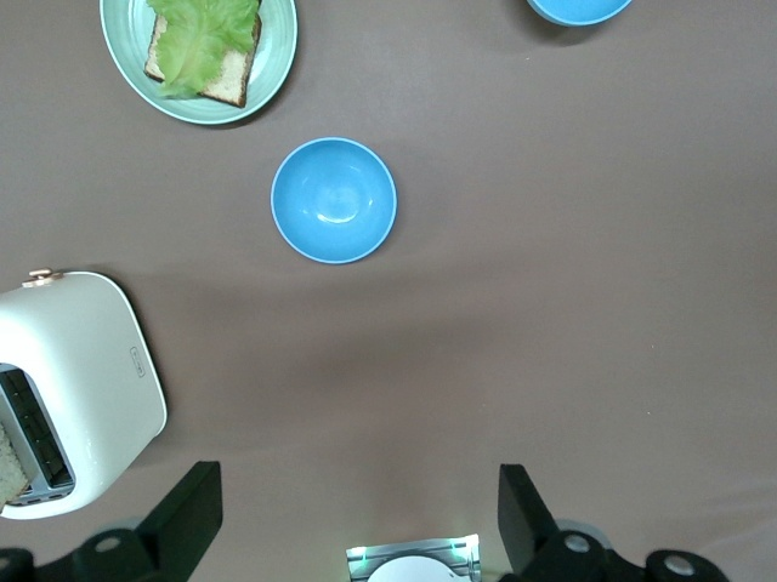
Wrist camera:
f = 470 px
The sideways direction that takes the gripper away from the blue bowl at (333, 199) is right.
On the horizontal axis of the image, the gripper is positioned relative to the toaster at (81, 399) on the right.
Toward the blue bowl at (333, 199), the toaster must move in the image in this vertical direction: up.
